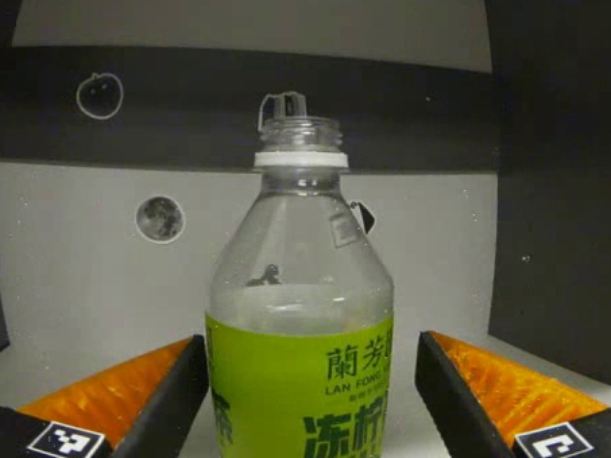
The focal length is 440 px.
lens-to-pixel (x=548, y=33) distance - 11.5 in.
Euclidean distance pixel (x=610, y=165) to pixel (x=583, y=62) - 3.7 in.
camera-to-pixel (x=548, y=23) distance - 11.4 in.
